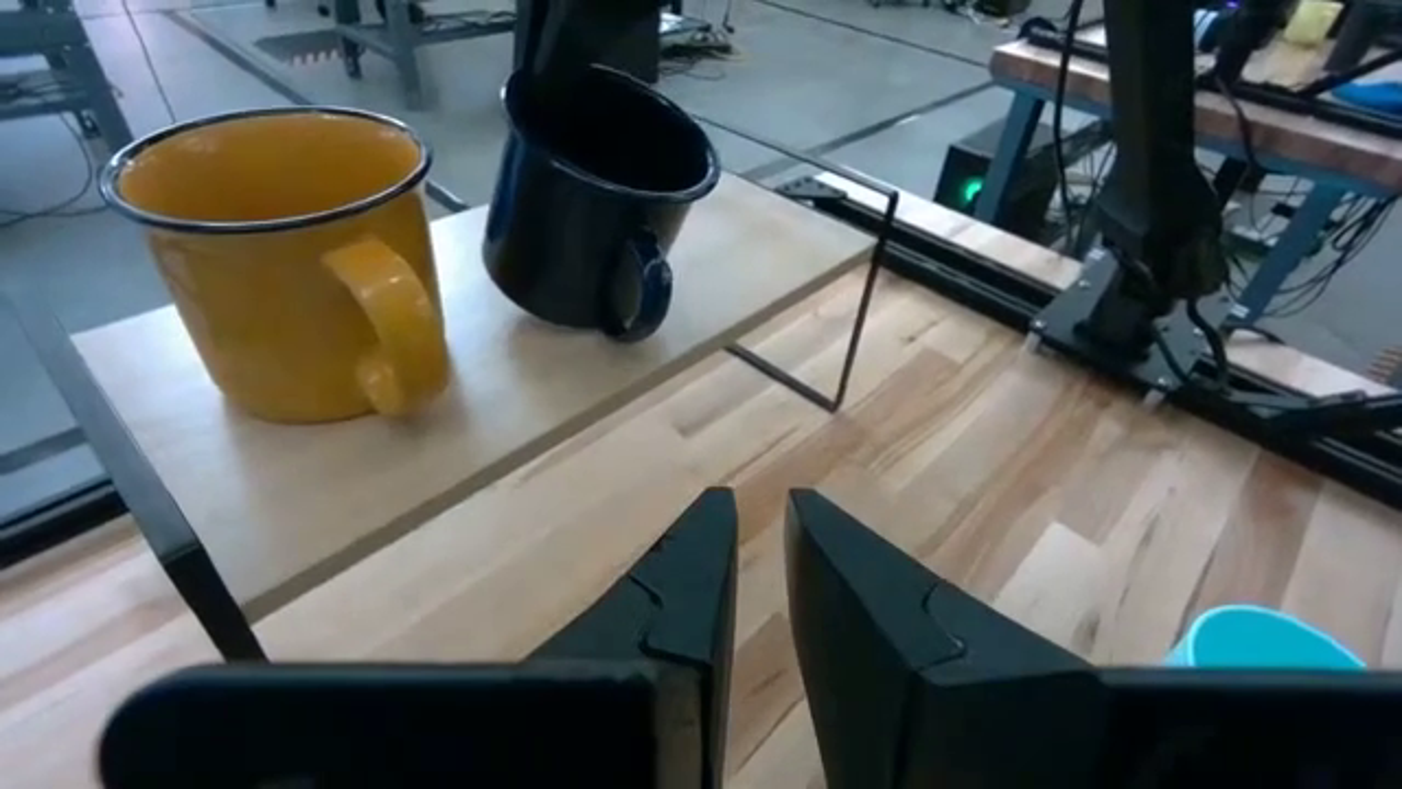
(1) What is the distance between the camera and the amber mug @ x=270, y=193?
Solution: 30.5 centimetres
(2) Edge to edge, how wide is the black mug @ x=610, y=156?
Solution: 8.7 centimetres
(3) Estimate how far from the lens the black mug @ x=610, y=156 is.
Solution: 37.3 centimetres
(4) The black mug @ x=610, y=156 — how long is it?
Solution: 12.8 centimetres
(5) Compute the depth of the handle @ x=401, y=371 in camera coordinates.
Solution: 26.1 centimetres
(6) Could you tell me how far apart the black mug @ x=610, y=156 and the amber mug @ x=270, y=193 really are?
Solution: 15.9 centimetres
